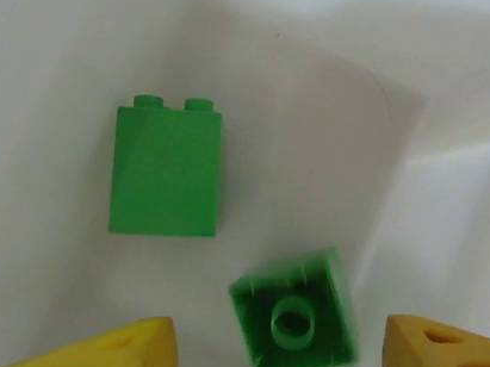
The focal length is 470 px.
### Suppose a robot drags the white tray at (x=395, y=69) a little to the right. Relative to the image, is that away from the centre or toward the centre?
away from the centre

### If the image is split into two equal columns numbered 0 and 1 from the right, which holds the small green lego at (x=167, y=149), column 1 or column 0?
column 1

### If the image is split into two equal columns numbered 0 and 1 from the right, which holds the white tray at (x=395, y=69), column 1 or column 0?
column 0

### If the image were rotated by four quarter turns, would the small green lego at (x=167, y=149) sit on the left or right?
left

